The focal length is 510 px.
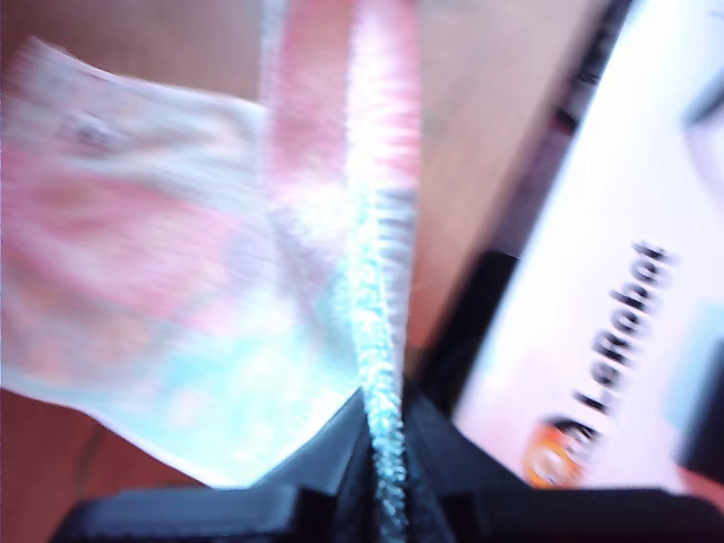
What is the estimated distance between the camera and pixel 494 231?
334 millimetres

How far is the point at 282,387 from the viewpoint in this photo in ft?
1.023

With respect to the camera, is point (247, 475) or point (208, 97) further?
point (208, 97)

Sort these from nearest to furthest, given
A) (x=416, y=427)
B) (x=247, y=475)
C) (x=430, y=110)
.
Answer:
(x=416, y=427) < (x=247, y=475) < (x=430, y=110)

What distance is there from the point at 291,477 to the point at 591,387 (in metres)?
0.278

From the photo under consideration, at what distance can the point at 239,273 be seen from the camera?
0.327m

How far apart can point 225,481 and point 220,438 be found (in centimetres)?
2.5

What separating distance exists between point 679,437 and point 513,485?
28.3cm

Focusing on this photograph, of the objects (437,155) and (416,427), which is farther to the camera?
(437,155)

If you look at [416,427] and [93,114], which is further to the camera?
[93,114]

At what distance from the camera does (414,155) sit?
344mm

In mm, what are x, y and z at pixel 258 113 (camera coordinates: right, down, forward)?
(-76, -112, 350)

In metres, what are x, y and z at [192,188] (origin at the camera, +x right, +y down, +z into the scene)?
(-0.117, -0.059, 0.341)

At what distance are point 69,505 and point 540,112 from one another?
391 millimetres

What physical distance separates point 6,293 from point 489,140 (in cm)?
33.4

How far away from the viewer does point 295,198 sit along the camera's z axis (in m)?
0.328

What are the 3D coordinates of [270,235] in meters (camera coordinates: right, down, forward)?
(-0.063, -0.027, 0.327)

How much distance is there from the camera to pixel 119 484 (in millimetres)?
314

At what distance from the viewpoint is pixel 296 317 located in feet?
1.044

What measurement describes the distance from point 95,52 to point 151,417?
0.261 m

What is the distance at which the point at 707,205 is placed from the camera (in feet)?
1.066

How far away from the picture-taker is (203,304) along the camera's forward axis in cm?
32.6

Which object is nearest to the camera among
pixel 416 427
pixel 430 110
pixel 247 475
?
pixel 416 427
